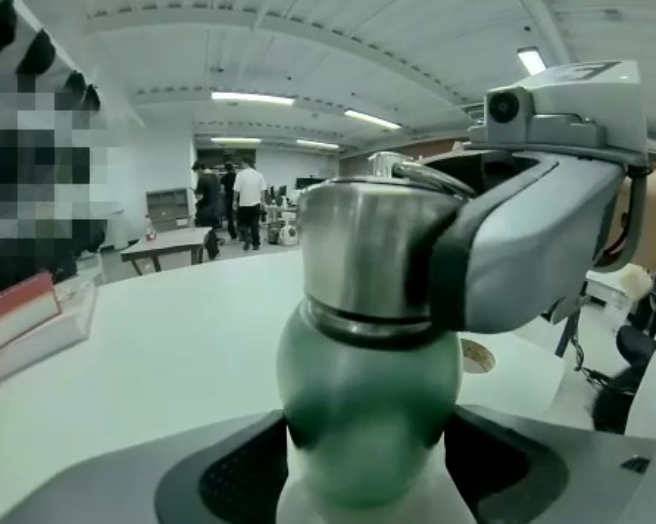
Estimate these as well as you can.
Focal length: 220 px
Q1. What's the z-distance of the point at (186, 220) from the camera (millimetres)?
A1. 4580

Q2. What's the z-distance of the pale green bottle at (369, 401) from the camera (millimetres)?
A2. 66

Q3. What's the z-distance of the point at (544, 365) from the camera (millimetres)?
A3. 150

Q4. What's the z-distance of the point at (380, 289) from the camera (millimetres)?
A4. 63

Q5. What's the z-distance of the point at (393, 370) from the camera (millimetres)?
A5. 65

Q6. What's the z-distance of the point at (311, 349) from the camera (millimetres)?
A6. 77

